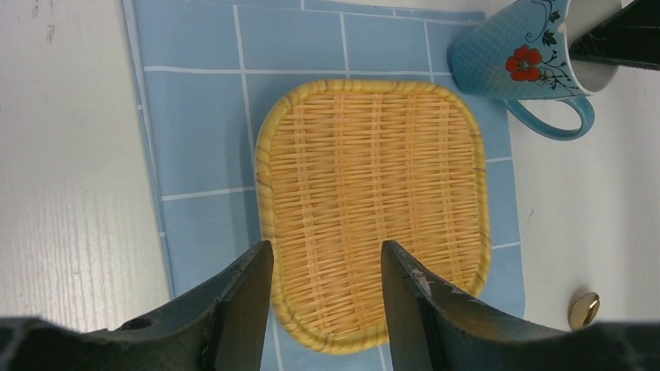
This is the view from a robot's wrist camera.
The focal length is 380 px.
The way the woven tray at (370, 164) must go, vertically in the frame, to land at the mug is up.
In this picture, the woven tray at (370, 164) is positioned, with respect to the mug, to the left.
